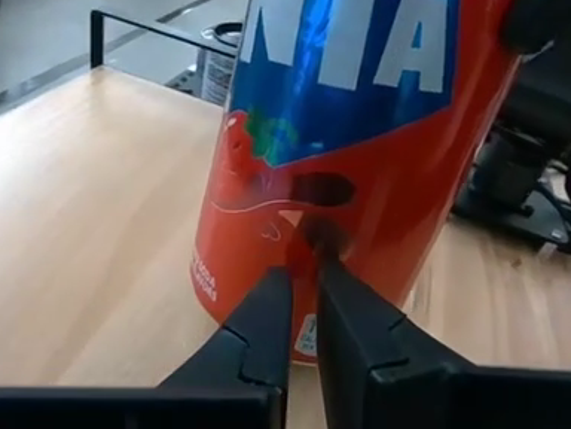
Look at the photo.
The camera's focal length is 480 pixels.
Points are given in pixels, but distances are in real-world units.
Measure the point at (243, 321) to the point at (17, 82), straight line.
254.4 centimeters

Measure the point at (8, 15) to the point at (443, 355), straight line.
338.5 centimeters

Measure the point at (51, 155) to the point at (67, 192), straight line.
2.7 centimeters

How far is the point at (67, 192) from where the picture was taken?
18.3 centimeters

